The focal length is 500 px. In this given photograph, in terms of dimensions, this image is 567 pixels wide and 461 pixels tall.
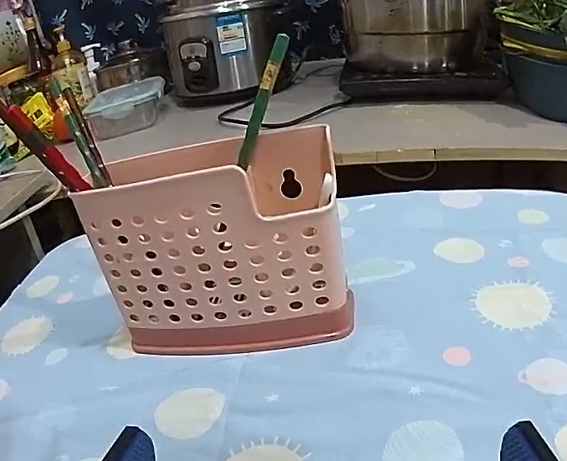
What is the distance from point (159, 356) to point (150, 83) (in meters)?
0.70

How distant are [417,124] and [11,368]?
0.59m

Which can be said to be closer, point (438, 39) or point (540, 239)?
point (540, 239)

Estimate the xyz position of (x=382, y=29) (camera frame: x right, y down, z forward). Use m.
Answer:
(0.150, -0.324, 0.742)

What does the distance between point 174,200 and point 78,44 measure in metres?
1.15

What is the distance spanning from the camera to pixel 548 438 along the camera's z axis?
9.64 inches

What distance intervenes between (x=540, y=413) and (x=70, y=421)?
1.091ft

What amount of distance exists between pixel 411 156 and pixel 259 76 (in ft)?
1.39

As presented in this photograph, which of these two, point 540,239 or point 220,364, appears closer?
point 220,364

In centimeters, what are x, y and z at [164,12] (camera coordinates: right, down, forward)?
(-23.5, -42.9, 89.4)

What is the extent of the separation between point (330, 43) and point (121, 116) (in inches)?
21.63

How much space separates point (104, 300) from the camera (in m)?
0.48

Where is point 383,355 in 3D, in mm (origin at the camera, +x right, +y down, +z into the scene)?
(70, 87, 337)

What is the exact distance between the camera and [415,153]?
60.1 centimetres

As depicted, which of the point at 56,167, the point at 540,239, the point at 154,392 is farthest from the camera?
the point at 540,239

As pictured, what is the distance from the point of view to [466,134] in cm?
63.3

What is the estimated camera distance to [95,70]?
1100 mm

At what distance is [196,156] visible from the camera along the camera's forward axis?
372 mm

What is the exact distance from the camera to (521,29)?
627mm

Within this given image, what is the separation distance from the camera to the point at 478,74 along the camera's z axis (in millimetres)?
745

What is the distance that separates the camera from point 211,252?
0.34 metres

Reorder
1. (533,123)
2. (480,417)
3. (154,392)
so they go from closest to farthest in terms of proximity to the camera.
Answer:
(480,417)
(154,392)
(533,123)

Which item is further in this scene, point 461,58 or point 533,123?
point 461,58
